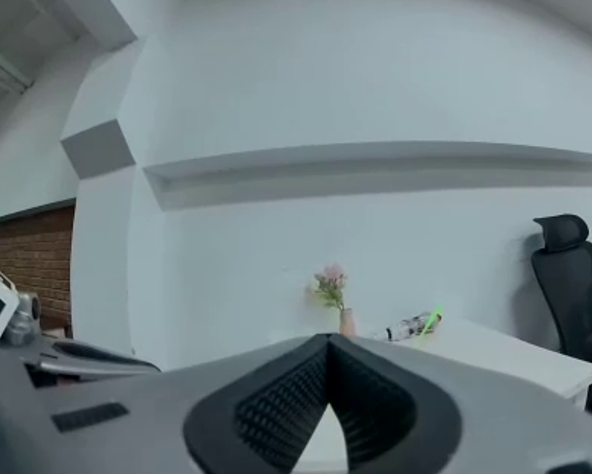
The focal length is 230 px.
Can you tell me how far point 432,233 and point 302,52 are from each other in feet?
3.379

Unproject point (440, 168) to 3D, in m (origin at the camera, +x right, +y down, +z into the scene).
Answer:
(0.662, -0.315, 0.904)

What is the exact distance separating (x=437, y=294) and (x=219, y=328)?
36.20 inches

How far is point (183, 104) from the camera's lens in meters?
0.936

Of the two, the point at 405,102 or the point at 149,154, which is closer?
the point at 405,102

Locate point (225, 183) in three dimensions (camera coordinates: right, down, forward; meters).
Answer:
(-0.322, -0.239, 1.024)

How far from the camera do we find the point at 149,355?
0.854 m

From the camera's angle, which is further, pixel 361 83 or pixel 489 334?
pixel 361 83

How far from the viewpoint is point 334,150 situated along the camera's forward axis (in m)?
0.866

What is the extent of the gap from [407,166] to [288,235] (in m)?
0.611

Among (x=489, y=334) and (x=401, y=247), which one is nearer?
(x=489, y=334)

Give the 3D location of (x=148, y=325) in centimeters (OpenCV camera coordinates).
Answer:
(-62.9, 37.4, 88.1)

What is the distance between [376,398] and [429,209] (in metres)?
0.998

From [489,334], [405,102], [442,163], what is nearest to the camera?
[489,334]

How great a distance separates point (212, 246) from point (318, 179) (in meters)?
0.546

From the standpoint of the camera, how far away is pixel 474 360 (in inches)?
18.19

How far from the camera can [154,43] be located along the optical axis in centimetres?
89.1

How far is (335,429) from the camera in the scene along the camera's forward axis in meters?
0.338

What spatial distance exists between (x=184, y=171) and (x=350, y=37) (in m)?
1.035

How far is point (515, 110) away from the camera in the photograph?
2.391 feet

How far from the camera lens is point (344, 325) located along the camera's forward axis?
2.480 feet

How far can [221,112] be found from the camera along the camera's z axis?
2.947 ft

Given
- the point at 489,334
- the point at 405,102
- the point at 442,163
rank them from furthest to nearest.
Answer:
the point at 442,163 > the point at 405,102 > the point at 489,334
